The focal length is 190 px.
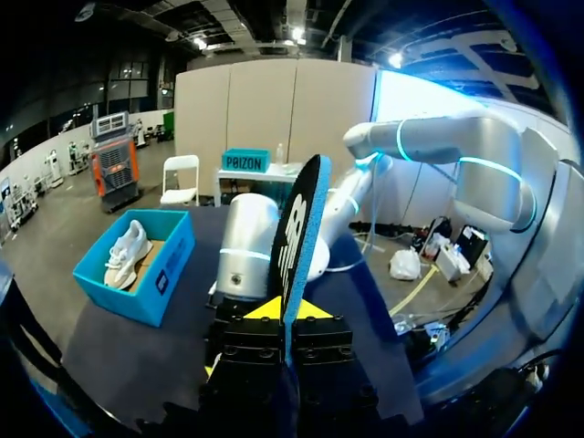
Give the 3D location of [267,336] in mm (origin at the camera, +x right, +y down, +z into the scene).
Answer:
(-10, 49, 74)

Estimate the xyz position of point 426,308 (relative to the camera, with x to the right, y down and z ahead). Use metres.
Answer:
(1.245, 0.774, 1.300)

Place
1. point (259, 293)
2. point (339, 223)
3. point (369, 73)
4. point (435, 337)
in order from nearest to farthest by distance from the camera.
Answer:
point (259, 293) → point (339, 223) → point (435, 337) → point (369, 73)

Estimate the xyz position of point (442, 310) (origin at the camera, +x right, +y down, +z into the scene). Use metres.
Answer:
(1.437, 0.819, 1.251)

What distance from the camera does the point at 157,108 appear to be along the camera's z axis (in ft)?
16.51

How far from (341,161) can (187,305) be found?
192.3 cm

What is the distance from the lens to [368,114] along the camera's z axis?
1620 millimetres

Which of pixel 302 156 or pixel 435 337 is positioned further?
pixel 302 156

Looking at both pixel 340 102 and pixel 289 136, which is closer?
pixel 340 102

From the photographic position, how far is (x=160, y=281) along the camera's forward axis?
15.89 inches

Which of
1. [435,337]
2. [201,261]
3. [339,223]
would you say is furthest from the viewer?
[435,337]

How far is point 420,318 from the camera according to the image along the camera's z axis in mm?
978

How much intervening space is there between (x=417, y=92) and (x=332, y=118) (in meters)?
0.91

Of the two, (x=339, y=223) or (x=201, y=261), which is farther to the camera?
(x=201, y=261)

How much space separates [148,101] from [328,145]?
7.33m

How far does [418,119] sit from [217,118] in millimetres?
2134

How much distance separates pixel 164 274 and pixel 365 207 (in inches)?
87.34

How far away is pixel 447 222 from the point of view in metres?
1.92

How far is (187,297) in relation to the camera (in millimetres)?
468

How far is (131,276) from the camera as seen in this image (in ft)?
1.46

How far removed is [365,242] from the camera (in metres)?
2.14

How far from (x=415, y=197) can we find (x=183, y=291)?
2.61 m

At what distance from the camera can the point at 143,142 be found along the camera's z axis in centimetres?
531.1
